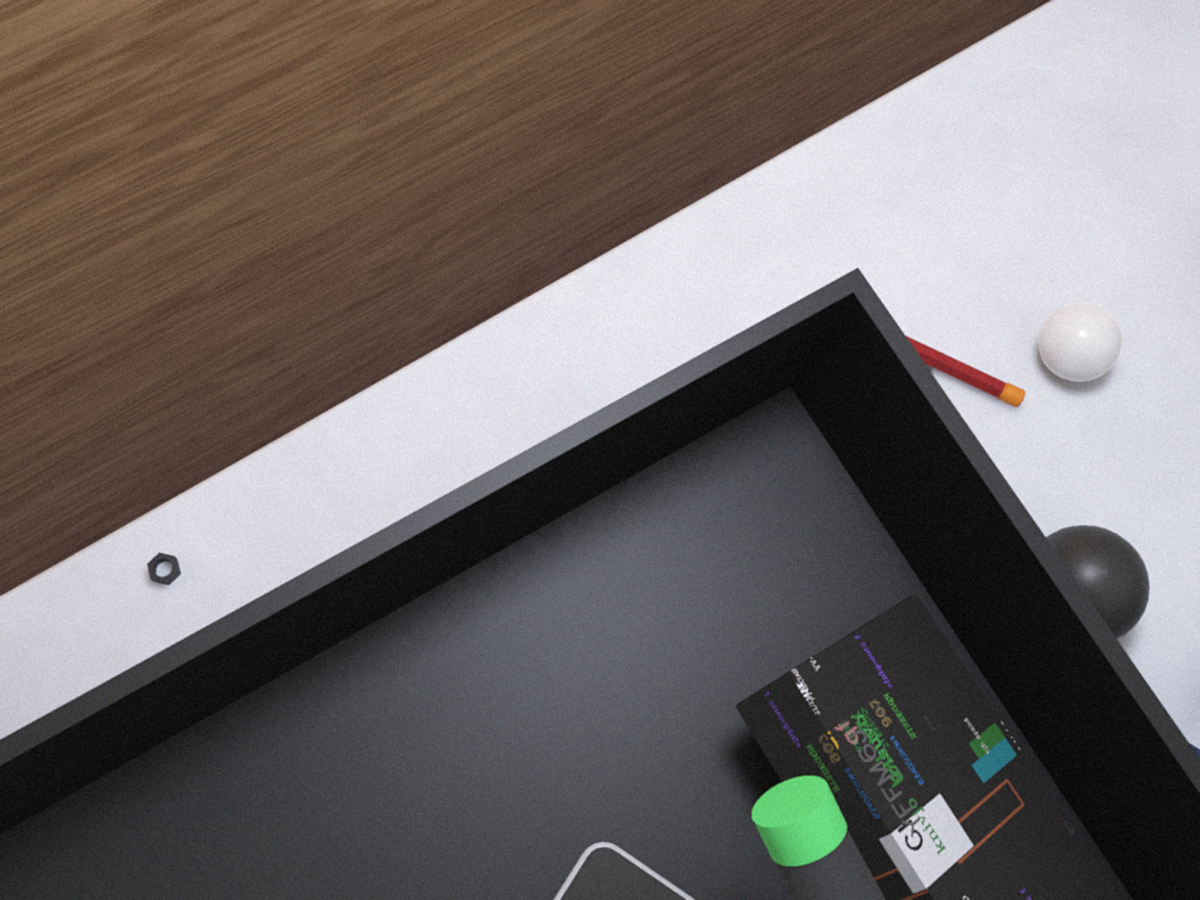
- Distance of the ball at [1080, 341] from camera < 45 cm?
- no
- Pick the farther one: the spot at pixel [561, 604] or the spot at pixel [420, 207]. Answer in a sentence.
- The spot at pixel [420, 207] is further.
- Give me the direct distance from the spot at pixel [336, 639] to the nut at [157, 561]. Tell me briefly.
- ~9.1 cm
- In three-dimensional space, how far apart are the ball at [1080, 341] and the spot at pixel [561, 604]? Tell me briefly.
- approx 28.4 cm
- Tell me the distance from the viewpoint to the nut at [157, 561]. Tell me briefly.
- 63.3 cm, roughly.
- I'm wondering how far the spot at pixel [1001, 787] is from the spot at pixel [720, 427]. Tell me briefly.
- 21.1 cm or so.
